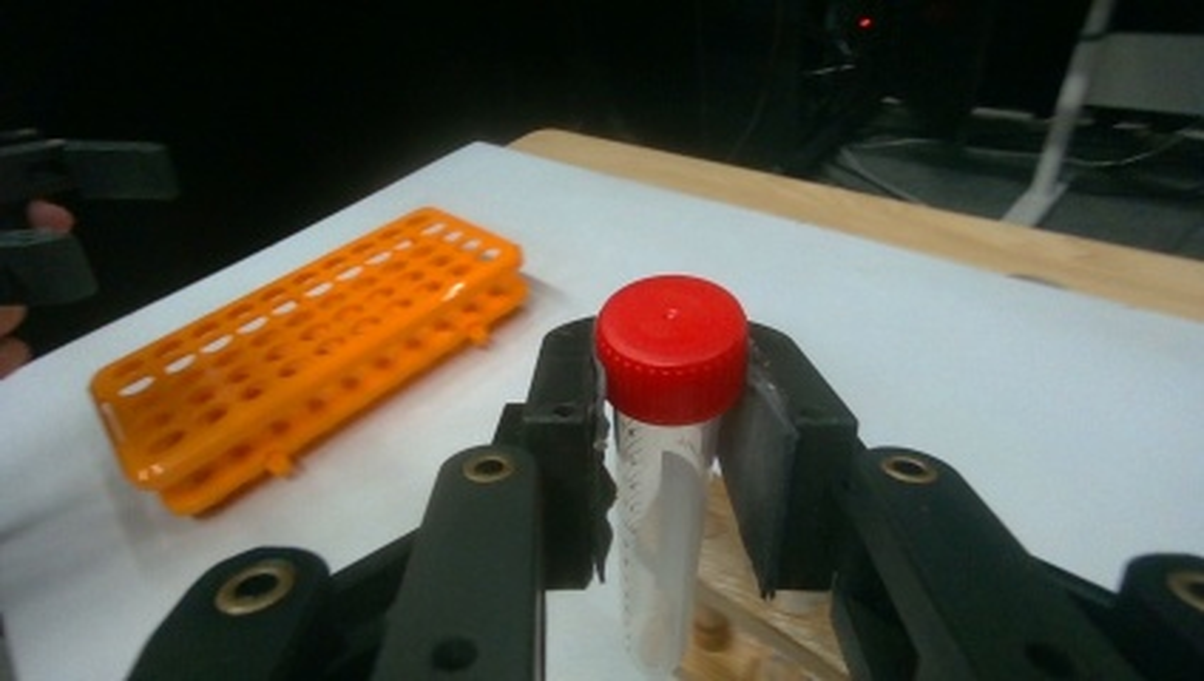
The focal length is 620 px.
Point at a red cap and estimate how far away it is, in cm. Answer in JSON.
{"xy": [671, 333], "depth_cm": 7.6}
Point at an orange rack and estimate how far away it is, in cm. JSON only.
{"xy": [222, 398], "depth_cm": 32.5}
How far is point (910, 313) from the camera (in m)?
0.367
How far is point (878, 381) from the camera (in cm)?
32.9
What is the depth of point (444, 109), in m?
1.373
